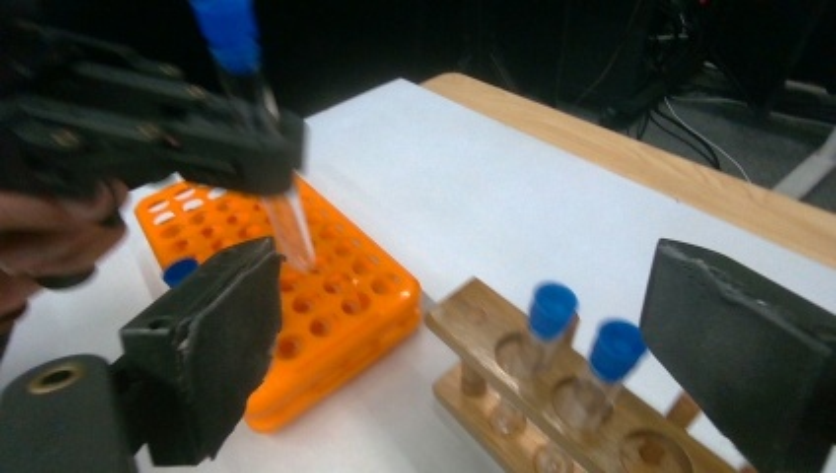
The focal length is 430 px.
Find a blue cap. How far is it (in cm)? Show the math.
Location: (620, 349)
Edge pixels: (602, 379), (630, 324)
Size in pixels = sqrt((630 - 602)^2 + (379 - 324)^2) = 62 px
Real size: about 2.1 cm
Depth = focal length * real size / size in pixels = 430 * 2.1 / 62 = 14.6 cm
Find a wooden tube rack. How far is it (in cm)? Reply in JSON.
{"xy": [643, 442], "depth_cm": 15.5}
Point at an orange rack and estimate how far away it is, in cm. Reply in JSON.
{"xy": [349, 300], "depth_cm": 26.8}
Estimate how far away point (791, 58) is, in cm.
125.7
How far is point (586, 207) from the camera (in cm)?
37.7
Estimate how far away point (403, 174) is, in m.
0.440
